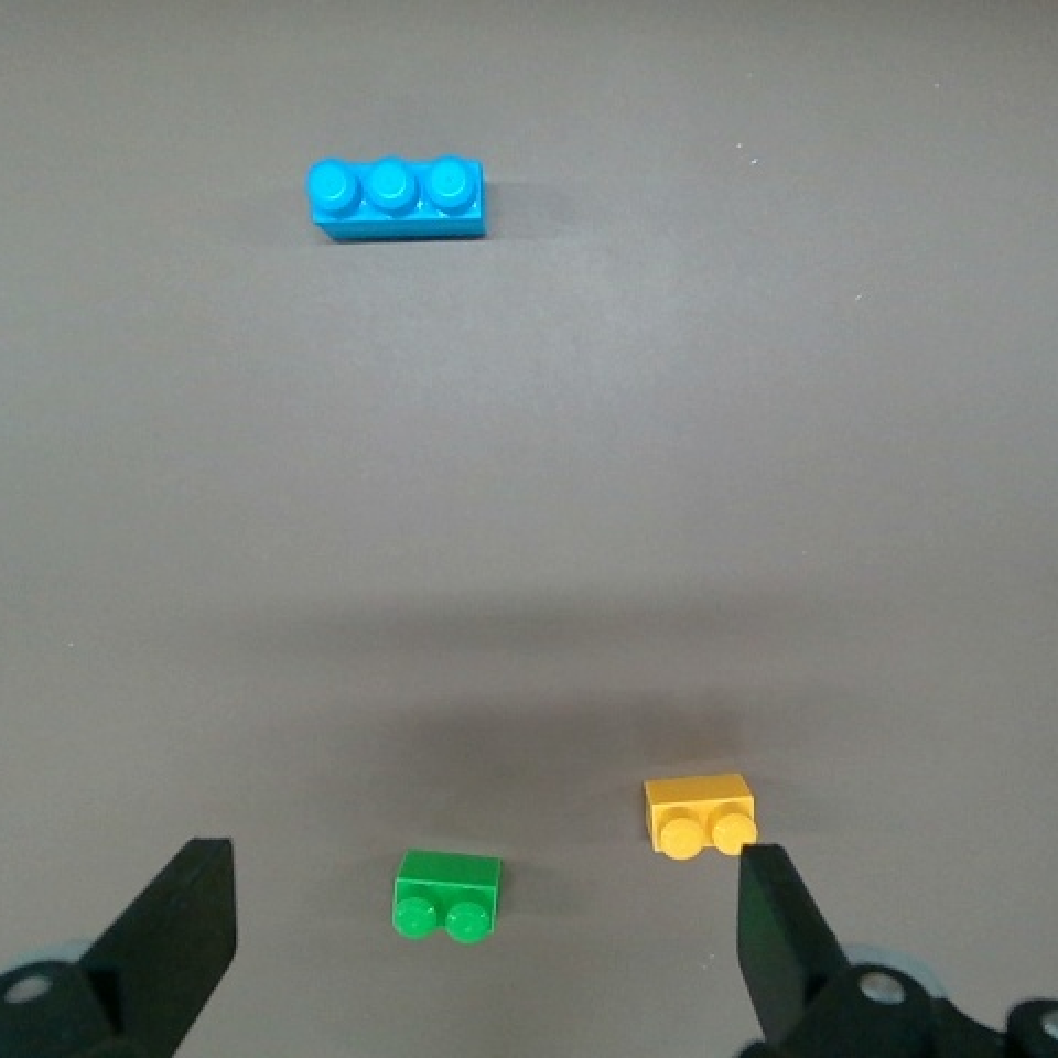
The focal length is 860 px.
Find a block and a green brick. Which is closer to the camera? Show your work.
Block: pixel (393, 197), depth ≈ 46.4 cm
Green brick: pixel (446, 891), depth ≈ 51.7 cm
Depths: 46.4 < 51.7
Closer to the camera: block
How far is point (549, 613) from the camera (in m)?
0.535
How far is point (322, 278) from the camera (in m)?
0.510
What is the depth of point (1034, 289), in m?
0.511
